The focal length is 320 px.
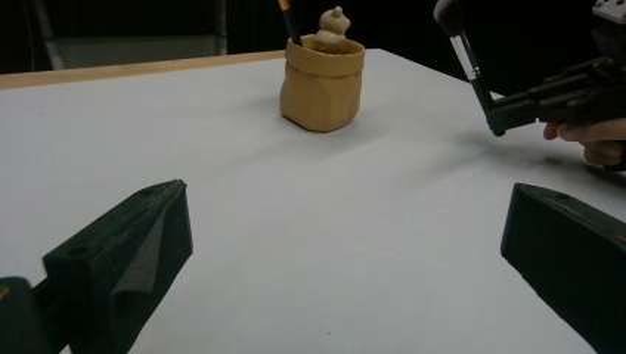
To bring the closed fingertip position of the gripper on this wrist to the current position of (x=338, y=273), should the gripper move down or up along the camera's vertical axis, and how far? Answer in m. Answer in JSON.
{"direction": "down", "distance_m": 0.049}

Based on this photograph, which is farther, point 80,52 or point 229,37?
point 229,37

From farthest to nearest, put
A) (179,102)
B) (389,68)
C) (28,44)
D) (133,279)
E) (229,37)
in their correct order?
(229,37) → (28,44) → (389,68) → (179,102) → (133,279)

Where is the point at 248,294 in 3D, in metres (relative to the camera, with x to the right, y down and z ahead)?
(-0.034, 0.061, 0.167)

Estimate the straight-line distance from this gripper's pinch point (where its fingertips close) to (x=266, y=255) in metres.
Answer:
0.093

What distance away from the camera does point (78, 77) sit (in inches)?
15.58

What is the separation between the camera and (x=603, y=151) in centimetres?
30.8

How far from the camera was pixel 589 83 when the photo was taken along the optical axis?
11.57 inches

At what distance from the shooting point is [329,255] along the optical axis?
0.197m

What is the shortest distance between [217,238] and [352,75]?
0.639ft

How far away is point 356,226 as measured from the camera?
222 mm

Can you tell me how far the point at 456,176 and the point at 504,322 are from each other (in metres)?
0.147

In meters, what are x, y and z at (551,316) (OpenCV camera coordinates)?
(0.138, 0.081, 0.185)

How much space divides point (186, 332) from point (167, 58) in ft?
5.790

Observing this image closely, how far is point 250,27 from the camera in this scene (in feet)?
6.508

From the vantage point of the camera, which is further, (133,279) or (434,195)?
(434,195)

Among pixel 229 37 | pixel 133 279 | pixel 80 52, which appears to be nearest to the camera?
pixel 133 279

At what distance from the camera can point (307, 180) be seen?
0.842ft

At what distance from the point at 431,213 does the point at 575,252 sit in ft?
0.590

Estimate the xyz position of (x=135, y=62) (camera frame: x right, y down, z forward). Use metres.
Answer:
(-0.863, -0.556, 1.539)

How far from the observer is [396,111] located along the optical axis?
0.401 meters

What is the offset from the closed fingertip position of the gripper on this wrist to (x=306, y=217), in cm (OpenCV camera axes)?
(-1.5, 2.0, 10.8)

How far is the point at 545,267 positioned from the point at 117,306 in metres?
0.095

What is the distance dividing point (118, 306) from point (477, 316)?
182 millimetres

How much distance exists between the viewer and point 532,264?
8.1 cm

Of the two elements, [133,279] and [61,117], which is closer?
[133,279]

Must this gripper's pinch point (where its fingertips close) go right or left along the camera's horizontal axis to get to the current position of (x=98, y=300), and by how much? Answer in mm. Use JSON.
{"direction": "left", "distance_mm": 48}
